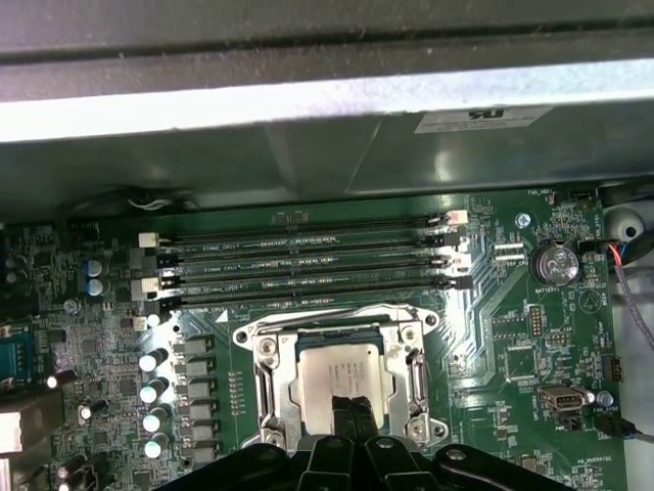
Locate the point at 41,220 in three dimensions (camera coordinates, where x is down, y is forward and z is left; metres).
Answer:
(-0.014, 0.191, 0.137)

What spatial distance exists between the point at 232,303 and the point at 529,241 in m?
0.154

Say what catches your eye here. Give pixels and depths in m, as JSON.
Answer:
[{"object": "round silver coin battery", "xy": [558, 262], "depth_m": 0.200}]

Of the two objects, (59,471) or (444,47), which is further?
(59,471)

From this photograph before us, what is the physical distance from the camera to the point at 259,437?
195 millimetres

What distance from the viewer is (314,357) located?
0.193m

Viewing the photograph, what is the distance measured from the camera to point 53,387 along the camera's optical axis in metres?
0.185

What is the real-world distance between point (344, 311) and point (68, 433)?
148 millimetres

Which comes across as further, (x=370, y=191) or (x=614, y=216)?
(x=614, y=216)

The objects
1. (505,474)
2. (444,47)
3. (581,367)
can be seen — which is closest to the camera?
(444,47)

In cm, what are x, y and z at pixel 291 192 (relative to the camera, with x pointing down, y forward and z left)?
(-2.5, 17.9, 1.6)

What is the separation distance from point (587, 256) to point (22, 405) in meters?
0.276

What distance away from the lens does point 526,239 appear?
20.6 centimetres

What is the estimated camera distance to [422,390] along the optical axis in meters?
0.197

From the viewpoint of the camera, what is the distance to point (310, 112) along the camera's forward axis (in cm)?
5.4

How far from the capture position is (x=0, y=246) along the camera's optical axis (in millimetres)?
194

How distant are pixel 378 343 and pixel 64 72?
169 mm

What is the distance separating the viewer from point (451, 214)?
18.8 cm
